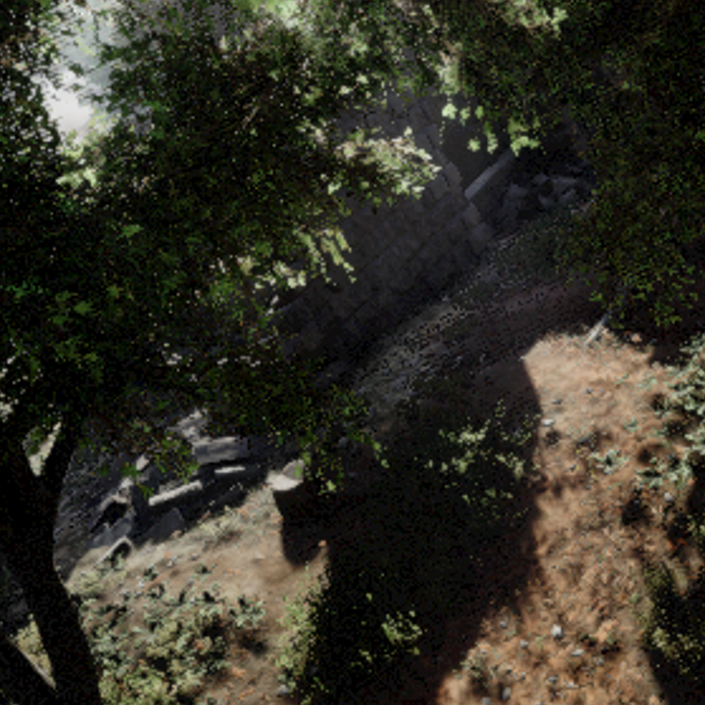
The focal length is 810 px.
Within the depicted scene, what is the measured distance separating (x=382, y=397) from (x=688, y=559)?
16.5 ft

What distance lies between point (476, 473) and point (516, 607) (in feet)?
5.66

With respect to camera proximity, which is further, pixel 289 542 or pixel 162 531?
pixel 162 531

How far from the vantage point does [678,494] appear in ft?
23.9

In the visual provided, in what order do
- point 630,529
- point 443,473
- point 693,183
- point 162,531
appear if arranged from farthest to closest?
point 162,531 → point 443,473 → point 630,529 → point 693,183

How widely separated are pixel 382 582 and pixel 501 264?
6939mm

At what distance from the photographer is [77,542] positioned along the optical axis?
446 inches

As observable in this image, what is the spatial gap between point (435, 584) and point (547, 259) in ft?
20.1

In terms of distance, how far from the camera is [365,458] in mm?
10379

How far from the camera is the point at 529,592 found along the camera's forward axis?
24.5ft

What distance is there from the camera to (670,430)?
26.3 feet

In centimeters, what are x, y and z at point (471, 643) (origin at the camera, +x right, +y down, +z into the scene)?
(111, 265, 730)

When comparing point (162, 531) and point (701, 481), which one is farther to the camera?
point (162, 531)

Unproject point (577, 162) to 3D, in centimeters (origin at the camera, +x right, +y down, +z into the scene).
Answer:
(541, -449, 1872)

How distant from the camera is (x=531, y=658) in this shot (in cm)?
691

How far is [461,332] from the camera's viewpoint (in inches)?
446

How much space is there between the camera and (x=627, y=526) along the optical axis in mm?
7462

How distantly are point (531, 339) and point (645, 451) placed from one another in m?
2.92

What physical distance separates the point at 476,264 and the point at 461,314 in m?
3.15

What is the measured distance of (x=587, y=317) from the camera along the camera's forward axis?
10635 millimetres

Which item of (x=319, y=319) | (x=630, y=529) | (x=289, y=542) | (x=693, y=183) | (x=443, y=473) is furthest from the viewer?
(x=319, y=319)

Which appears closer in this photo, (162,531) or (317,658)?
(317,658)

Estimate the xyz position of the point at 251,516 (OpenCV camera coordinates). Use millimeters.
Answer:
(-1202, 2056, 10306)
